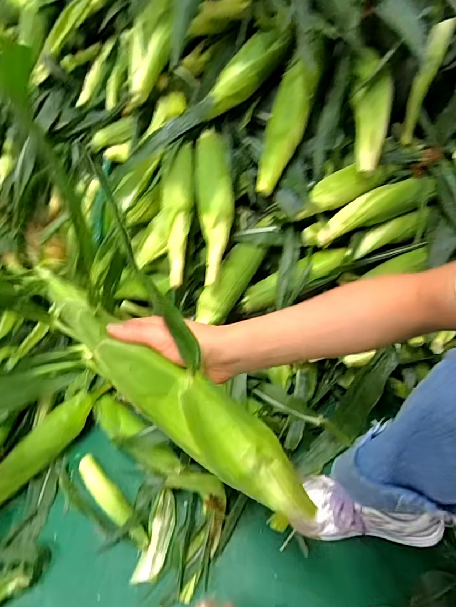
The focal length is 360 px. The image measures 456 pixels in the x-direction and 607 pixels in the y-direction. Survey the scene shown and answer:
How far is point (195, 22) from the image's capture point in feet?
1.904

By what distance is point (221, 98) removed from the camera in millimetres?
582

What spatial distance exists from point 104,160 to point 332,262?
0.492 metres

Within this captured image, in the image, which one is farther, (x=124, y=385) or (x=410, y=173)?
(x=410, y=173)

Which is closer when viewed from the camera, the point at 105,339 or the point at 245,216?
the point at 105,339

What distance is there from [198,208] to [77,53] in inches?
18.88

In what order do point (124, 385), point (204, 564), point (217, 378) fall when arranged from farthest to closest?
point (204, 564)
point (217, 378)
point (124, 385)

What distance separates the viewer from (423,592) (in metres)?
0.544

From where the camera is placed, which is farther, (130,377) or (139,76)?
(139,76)

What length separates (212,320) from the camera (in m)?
0.618

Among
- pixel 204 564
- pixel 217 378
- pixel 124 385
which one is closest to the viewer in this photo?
pixel 124 385

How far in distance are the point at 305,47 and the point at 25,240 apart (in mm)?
643

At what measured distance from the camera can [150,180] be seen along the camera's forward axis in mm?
644

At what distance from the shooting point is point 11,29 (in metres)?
0.904

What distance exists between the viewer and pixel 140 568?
0.578 metres

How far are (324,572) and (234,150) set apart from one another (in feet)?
2.400

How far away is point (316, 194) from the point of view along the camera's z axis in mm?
620

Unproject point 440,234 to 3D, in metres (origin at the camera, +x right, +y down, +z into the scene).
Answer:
(0.367, -0.120, 0.625)

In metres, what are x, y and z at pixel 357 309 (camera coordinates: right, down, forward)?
(0.129, 0.006, 0.361)

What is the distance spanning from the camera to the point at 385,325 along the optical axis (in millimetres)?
360

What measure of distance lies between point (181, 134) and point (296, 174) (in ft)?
0.682

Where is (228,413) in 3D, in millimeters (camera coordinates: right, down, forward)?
(1, 96, 314)

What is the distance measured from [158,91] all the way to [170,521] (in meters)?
0.735
